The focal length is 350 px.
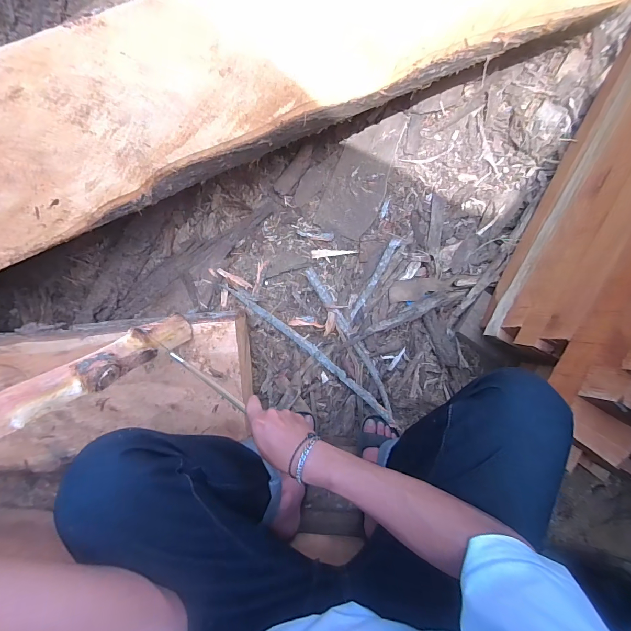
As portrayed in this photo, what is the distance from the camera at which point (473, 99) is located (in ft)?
3.04

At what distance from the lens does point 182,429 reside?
725 millimetres

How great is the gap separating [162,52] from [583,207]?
81.5cm

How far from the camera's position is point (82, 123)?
1.930ft

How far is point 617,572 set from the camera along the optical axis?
863 millimetres

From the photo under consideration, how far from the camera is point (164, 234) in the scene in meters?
0.91

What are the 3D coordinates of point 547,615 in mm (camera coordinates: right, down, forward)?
(190, 246, 288)

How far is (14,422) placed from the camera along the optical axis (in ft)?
1.23

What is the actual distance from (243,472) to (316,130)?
676mm

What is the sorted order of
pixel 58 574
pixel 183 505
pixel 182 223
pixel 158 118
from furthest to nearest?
pixel 182 223 → pixel 158 118 → pixel 183 505 → pixel 58 574

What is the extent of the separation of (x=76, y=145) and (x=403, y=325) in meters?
0.77

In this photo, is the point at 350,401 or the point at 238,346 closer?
the point at 238,346

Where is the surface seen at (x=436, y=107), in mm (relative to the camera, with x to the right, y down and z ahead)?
(312, -537, 909)

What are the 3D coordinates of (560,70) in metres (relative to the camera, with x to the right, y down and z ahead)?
(0.654, -0.653, 0.938)

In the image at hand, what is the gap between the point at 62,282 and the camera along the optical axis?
0.93 meters

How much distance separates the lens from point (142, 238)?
88.9 centimetres

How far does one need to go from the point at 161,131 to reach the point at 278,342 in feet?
1.73

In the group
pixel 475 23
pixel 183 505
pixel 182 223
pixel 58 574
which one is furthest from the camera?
pixel 182 223

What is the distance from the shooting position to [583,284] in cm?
57.2

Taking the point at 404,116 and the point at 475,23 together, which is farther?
the point at 404,116

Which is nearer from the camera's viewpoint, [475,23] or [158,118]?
[158,118]

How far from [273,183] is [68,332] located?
59.8cm

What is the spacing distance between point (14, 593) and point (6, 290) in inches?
37.30
